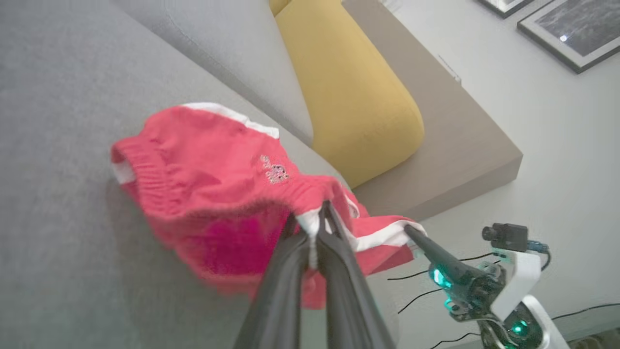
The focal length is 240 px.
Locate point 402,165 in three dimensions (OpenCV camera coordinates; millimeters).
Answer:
(374, -84, 958)

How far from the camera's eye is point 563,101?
98.1 centimetres

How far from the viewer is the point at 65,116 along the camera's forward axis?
172 mm

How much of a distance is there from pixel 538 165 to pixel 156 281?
136.8 cm

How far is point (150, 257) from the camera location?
0.177 metres

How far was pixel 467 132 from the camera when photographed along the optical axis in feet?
2.820

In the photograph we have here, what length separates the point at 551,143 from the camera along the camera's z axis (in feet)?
3.178

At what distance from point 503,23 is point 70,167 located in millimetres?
1788

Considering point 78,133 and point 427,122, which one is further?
point 427,122

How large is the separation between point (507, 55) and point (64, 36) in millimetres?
1629

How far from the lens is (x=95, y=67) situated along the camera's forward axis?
21.6 centimetres

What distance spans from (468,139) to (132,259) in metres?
1.012

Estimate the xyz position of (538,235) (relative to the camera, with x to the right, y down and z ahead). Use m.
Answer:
(0.918, 0.201, 0.913)

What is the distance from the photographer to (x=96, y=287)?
142mm

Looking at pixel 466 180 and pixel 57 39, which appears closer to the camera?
pixel 57 39

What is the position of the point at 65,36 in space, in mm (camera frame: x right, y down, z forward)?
(-229, -140, 205)

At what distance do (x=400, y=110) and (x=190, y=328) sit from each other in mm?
731

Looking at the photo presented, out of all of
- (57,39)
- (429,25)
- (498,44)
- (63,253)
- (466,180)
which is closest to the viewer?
(63,253)

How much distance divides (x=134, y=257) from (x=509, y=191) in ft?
4.290

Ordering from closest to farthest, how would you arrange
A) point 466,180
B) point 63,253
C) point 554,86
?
1. point 63,253
2. point 466,180
3. point 554,86

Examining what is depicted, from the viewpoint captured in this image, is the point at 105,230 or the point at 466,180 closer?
the point at 105,230

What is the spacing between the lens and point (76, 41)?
8.39 inches

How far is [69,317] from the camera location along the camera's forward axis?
126mm
